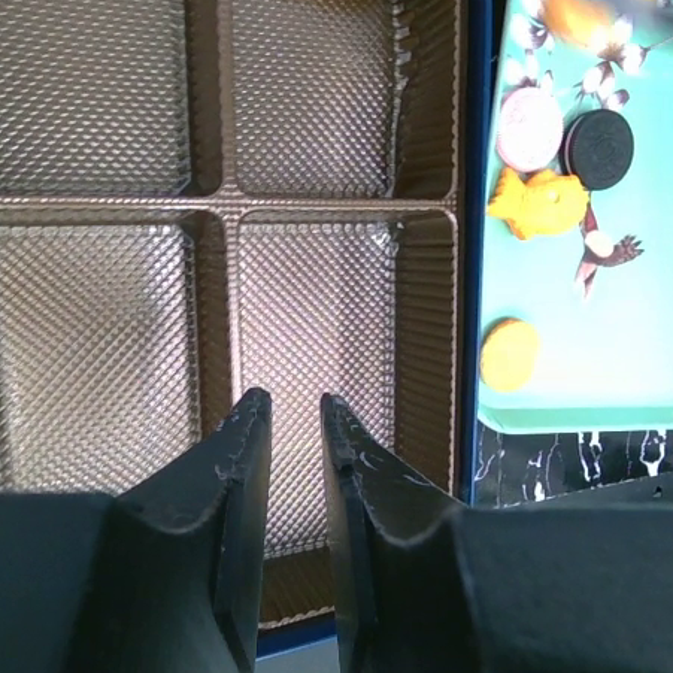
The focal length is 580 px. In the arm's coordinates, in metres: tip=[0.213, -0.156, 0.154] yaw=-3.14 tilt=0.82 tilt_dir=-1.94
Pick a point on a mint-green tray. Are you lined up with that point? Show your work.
Mint-green tray: pixel (667, 346)
Going straight down, the gripper lands at: (220, 353)
Error right in the picture ≈ 0.323 m
Error up in the picture ≈ -0.017 m
Picture right, in the arm's axes = (cos(yaw), sin(yaw)) = (cos(-3.14), sin(-3.14)) = (-1.000, -0.002)
Picture up, in the arm's axes = (-sin(yaw), cos(yaw)) = (0.002, -1.000)
Move = error right × picture right + error up × picture up = 0.323 × (-1.000, -0.002) + (-0.017) × (0.002, -1.000) = (-0.323, 0.016) m
New position = tip + move = (0.213, -0.156) + (-0.323, 0.016) = (-0.110, -0.140) m
Length of the move = √((-0.323)² + 0.016²) = 0.323 m
Lined up (within 0.02 m)? 0.323 ≥ 0.02, so no
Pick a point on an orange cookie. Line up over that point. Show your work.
Orange cookie: pixel (511, 345)
Going straight down, the gripper lands at: (220, 353)
Error right in the picture ≈ 0.182 m
Error up in the picture ≈ -0.010 m
Picture right, in the arm's axes = (cos(yaw), sin(yaw)) = (cos(-3.14), sin(-3.14)) = (-1.000, -0.002)
Picture up, in the arm's axes = (-sin(yaw), cos(yaw)) = (0.002, -1.000)
Move = error right × picture right + error up × picture up = 0.182 × (-1.000, -0.002) + (-0.010) × (0.002, -1.000) = (-0.182, 0.010) m
New position = tip + move = (0.213, -0.156) + (-0.182, 0.010) = (0.031, -0.146) m
Length of the move = √((-0.182)² + 0.010²) = 0.182 m
Lined up before moving (within 0.02 m)? 0.182 ≥ 0.02, so no
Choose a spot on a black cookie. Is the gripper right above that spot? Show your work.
Black cookie: pixel (597, 145)
Going straight down, the gripper lands at: (220, 353)
Error right in the picture ≈ 0.225 m
Error up in the picture ≈ 0.106 m
Picture right, in the arm's axes = (cos(yaw), sin(yaw)) = (cos(-3.14), sin(-3.14)) = (-1.000, -0.002)
Picture up, in the arm's axes = (-sin(yaw), cos(yaw)) = (0.002, -1.000)
Move = error right × picture right + error up × picture up = 0.225 × (-1.000, -0.002) + 0.106 × (0.002, -1.000) = (-0.225, -0.106) m
New position = tip + move = (0.213, -0.156) + (-0.225, -0.106) = (-0.012, -0.262) m
Length of the move = √((-0.225)² + (-0.106)²) = 0.249 m
Lined up (within 0.02 m)? 0.249 ≥ 0.02, so no
